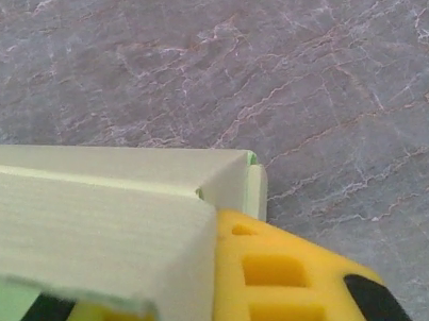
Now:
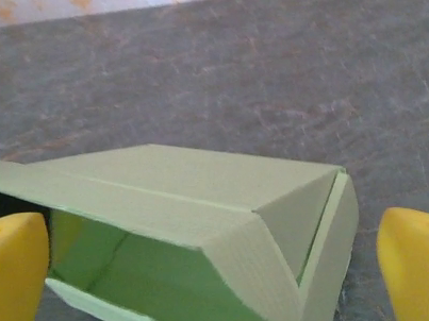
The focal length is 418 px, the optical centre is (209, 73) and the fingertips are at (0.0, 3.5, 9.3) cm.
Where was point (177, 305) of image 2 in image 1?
out of view
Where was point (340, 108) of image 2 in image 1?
[224, 35]
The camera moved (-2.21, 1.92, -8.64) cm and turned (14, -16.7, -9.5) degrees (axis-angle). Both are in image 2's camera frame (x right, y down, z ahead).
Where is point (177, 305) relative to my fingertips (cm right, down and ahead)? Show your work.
In image 1: out of view, so can't triangulate
Depth by eye ≈ 23.9 cm
Right of the camera ≈ -1.9 cm
Down from the camera ≈ 13.5 cm
From the fingertips = (right, down, depth) - fingertips = (-1.9, 13.5, 23.9) - (0.0, 3.5, 9.3) = (-1.9, 10.0, 14.6) cm
Between the fingers? no
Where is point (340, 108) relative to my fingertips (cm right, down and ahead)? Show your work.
In image 1: (224, 35)
Lens distortion: small
With the camera's turn undone = (224, 35) rotated by (-14, 16.7, 9.5) degrees = (349, 153)
Shift in y = 153 - 108 = 45 px
Pixels from centre = 153 - 73 = 80 px
Depth = (focal length · move down - pixels from centre · move ahead) / shift = (418 · 1.92 - 80 · (-8.64)) / 45 = (802.56 - (-691.2)) / 45 = 1493.76 / 45 = 33.2 cm
Right of the camera = (x - centre x) · depth / focal length = (340 - 209) · 33.2 / 418 = 10.4 cm
Down from the camera = (y - centre y) · depth / focal length = (108 - 73) · 33.2 / 418 = 2.8 cm
From the fingertips = (right, down, depth) - fingertips = (10.4, 2.8, 33.2) - (0.0, 3.5, 9.3) = (10.4, -0.7, 23.9) cm
Between the fingers? no
